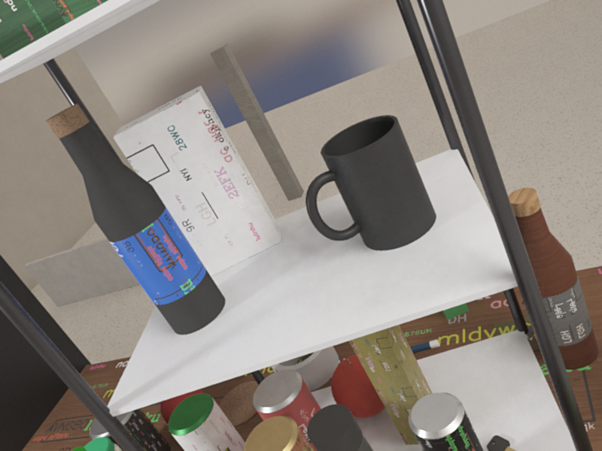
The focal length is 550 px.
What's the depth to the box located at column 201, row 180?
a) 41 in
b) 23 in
b

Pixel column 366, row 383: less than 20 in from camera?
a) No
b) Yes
a

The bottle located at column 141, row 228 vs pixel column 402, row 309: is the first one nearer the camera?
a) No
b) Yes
a

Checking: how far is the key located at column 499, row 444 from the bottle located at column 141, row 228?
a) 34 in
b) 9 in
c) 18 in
c

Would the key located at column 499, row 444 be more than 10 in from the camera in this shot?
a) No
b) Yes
b

